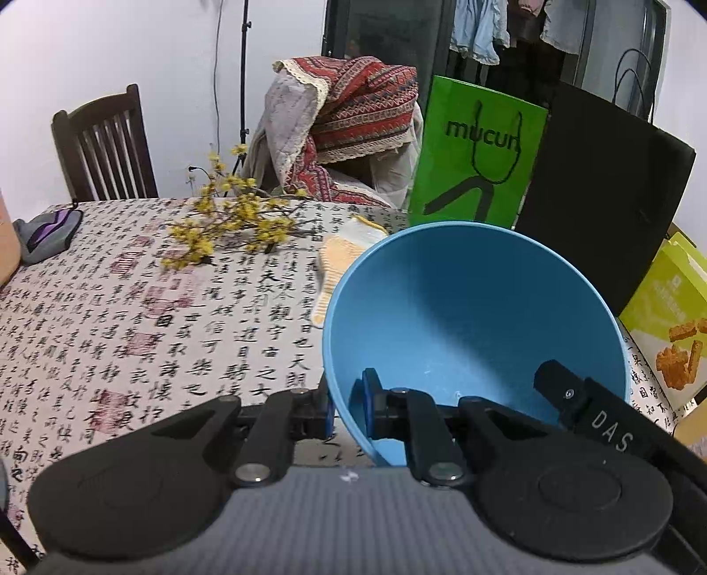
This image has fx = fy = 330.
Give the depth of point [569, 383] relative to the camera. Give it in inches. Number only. 5.2
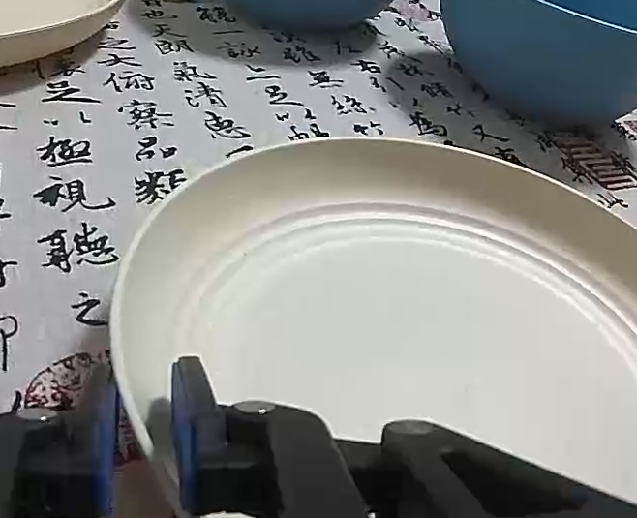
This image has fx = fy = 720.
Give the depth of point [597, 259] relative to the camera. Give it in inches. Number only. 9.9
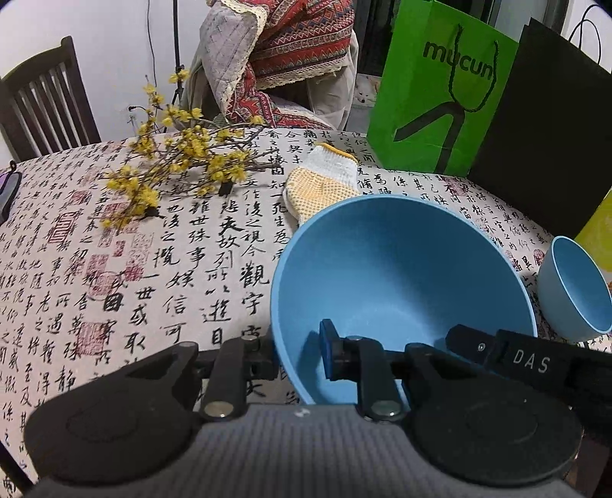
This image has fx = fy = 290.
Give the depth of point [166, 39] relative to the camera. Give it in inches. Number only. 40.7
